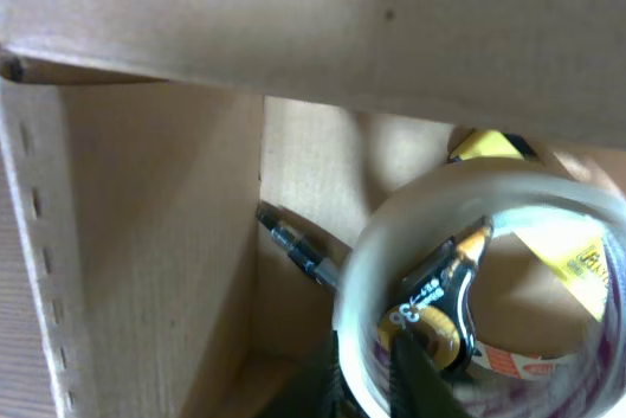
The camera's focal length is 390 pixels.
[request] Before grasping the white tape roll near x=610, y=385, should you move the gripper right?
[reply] Yep.
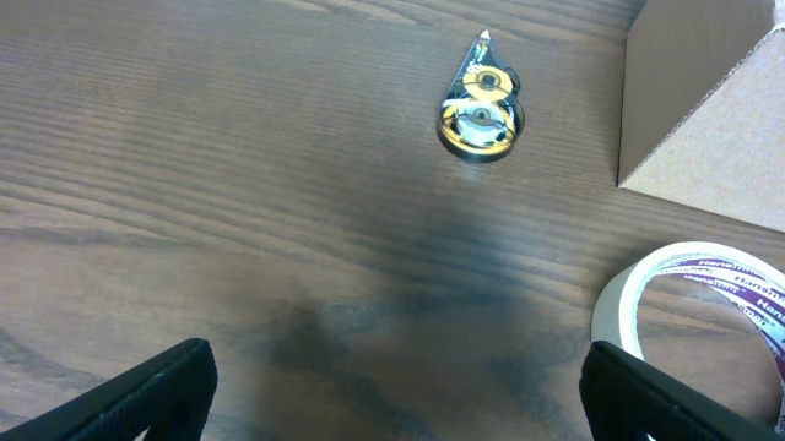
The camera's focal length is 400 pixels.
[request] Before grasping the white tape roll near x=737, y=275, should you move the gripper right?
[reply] Yep.
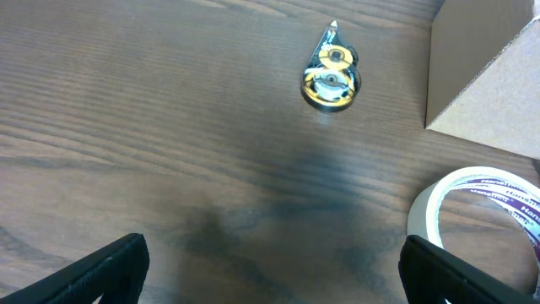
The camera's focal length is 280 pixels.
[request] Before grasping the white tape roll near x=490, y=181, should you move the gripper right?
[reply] Yep.
